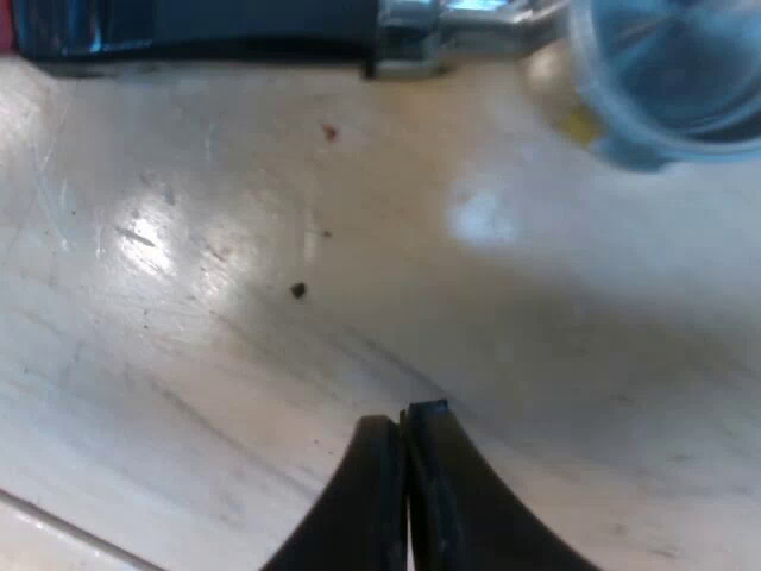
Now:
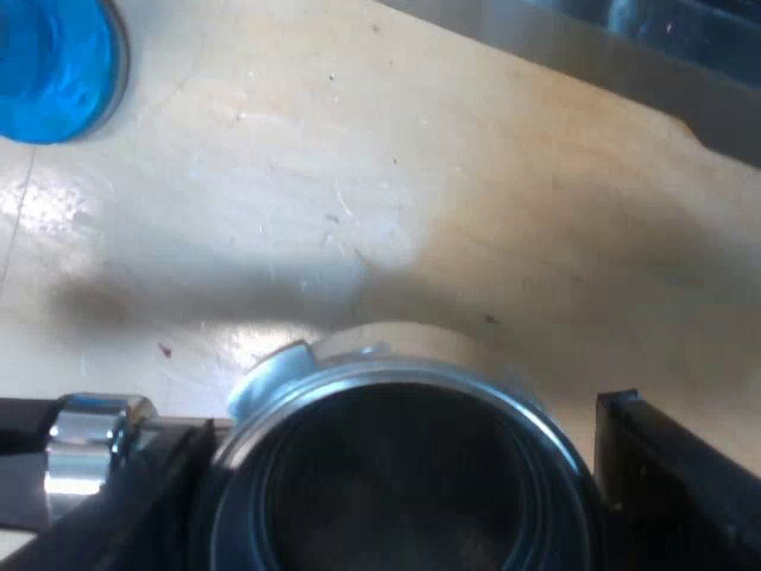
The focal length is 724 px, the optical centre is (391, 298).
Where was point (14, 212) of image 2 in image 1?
out of view
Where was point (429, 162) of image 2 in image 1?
out of view
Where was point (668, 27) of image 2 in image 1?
out of view
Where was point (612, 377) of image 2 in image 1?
out of view
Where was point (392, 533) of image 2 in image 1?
out of view
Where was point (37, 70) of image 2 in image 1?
out of view
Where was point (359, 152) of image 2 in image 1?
out of view
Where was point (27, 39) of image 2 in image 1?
out of view
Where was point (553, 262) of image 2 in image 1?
out of view
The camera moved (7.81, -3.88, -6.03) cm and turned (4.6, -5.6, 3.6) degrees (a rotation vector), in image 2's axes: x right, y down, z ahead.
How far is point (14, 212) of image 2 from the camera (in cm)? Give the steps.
In image 1: out of view, so can't triangulate
Depth by eye ~ 22.4 cm
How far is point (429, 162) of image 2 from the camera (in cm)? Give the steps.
In image 1: out of view, so can't triangulate
Depth by eye ~ 20.6 cm
